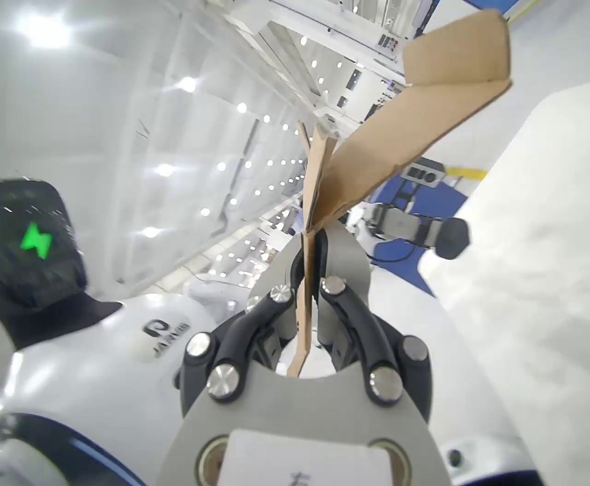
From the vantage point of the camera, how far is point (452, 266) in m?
0.57

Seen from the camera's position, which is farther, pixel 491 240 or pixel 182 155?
pixel 182 155

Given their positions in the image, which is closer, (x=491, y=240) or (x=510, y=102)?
(x=491, y=240)

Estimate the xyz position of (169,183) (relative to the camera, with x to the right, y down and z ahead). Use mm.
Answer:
(-2752, -1062, 4432)

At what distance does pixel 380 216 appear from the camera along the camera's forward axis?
1.129 feet

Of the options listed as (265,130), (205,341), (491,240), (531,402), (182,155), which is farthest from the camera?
(265,130)

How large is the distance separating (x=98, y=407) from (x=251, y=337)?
315mm

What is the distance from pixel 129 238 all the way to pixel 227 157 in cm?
284.4

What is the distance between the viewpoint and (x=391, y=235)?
35.4 centimetres

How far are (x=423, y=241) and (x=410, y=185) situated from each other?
0.11 metres

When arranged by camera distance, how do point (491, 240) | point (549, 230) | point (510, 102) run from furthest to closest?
point (510, 102), point (491, 240), point (549, 230)

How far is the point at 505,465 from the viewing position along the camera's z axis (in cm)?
48.4

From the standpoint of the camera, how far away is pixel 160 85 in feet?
11.36

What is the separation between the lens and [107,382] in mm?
243

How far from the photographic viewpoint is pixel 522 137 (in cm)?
57.3

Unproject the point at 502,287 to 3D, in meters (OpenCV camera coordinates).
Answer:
(0.377, 0.101, 0.415)

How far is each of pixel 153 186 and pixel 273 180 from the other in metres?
4.25

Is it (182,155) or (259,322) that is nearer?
(259,322)

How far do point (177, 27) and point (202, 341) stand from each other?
16.561 ft

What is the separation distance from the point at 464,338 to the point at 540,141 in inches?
19.82

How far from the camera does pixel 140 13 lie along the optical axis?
275.0cm

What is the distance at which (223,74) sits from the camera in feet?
14.53

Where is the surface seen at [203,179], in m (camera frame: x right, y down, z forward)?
(-2.352, -1.309, 5.158)
